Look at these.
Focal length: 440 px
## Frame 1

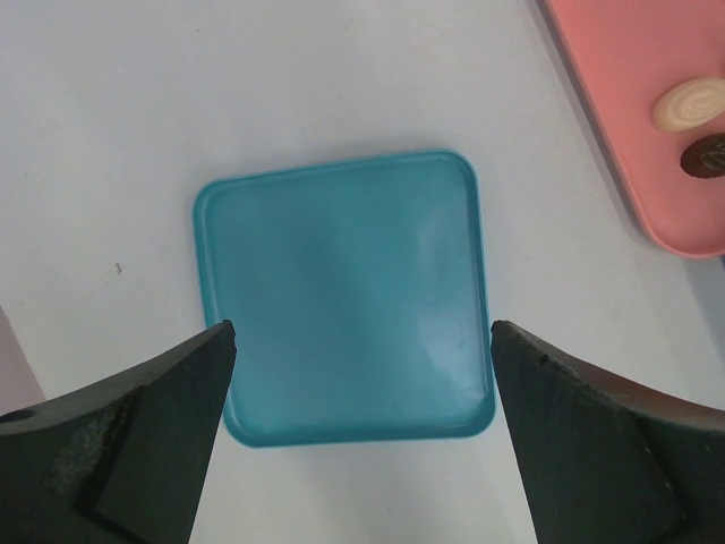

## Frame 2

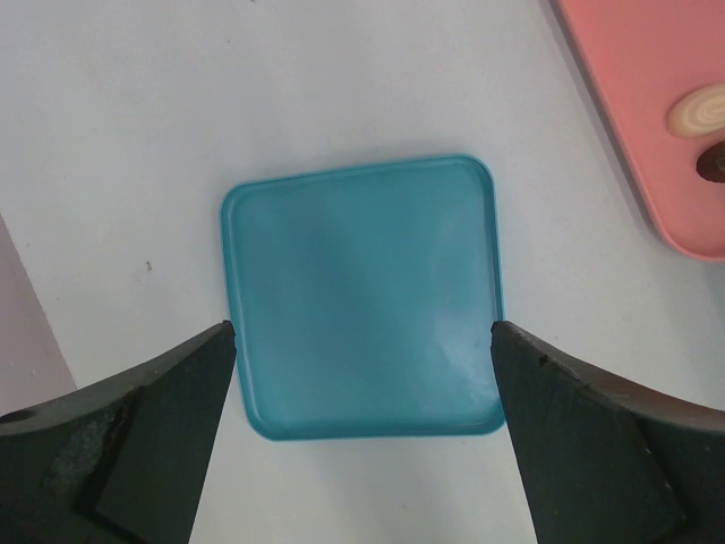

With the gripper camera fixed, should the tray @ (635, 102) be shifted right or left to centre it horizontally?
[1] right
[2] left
2
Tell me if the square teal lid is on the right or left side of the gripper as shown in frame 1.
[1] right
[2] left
2
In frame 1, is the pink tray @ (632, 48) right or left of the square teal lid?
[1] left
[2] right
2
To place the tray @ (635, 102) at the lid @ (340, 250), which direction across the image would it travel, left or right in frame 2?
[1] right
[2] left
2
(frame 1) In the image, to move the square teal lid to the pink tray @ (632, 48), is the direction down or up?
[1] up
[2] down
1
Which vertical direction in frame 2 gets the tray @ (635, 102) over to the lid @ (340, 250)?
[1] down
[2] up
1
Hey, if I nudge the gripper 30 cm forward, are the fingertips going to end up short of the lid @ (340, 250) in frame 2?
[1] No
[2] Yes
1
